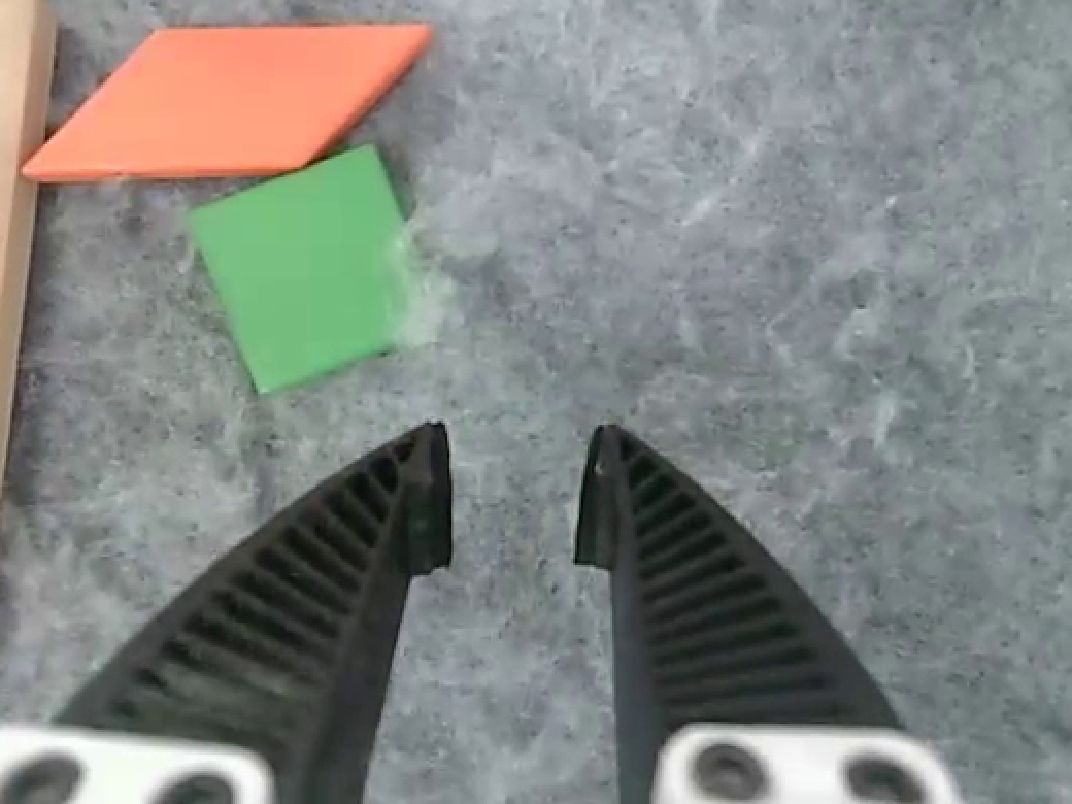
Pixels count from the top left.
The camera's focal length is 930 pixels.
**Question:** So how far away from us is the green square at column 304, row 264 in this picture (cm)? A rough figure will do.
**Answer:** About 16 cm.

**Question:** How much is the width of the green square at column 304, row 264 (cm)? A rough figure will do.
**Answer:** About 3 cm.

